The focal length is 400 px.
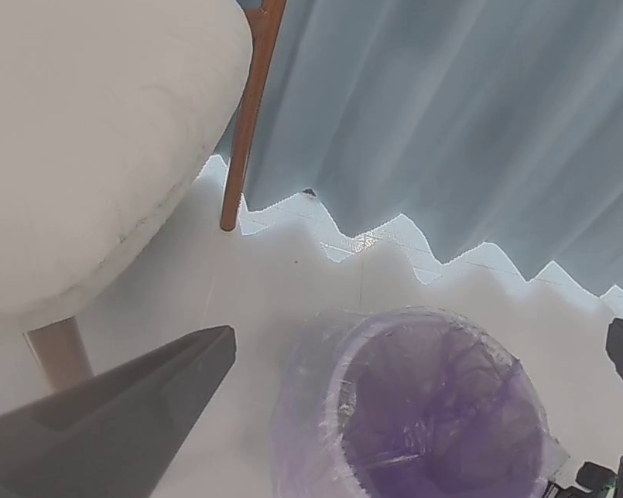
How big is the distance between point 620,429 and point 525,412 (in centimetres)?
46.1

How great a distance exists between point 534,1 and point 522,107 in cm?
18.6

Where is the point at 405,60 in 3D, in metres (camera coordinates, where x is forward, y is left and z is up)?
(0.519, -0.129, 0.266)

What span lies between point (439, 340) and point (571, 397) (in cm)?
46.1

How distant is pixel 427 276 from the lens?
79.9 cm

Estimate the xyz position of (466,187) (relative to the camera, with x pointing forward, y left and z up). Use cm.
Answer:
(70.1, -28.3, 10.6)

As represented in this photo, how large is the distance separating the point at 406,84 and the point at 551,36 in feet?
0.810

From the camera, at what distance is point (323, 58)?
52.9cm

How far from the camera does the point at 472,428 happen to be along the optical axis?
47.5cm

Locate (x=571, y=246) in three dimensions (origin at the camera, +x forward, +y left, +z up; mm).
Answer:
(753, -546, -20)

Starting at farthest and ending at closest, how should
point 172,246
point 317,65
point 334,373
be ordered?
point 172,246 → point 317,65 → point 334,373

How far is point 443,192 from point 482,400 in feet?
1.324

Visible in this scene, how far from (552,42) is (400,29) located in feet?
0.808

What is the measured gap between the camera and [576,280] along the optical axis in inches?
35.46

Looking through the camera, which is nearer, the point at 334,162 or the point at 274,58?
the point at 274,58

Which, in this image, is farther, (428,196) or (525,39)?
(428,196)

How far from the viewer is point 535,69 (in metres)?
0.526

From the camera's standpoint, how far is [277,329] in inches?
25.40

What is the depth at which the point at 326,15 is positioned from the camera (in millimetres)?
463

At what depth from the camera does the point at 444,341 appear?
18.68 inches

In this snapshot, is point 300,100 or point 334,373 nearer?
point 334,373

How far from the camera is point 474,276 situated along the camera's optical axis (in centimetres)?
85.1

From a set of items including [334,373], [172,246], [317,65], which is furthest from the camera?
[172,246]
